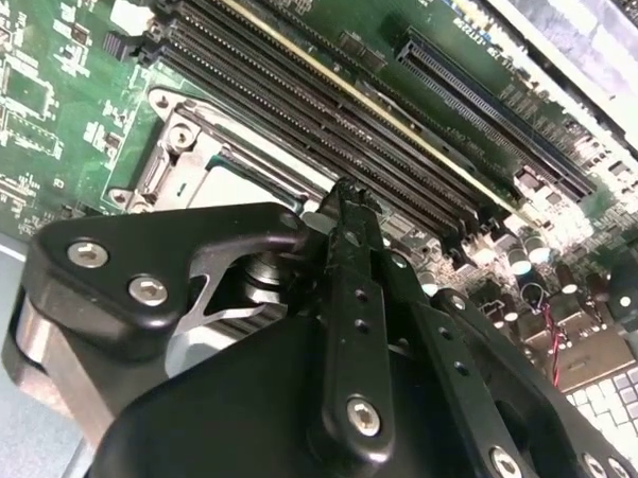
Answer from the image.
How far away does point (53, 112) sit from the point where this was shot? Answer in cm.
Roughly 16.3 centimetres from the viewpoint.
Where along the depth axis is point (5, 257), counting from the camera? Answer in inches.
Depth: 8.2 inches.
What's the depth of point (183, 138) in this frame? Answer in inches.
It's roughly 6.2 inches from the lens.
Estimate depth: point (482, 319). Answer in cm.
About 11.2 centimetres.
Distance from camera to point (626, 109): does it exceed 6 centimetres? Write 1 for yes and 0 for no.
1
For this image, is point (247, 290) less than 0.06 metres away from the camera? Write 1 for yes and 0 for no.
0
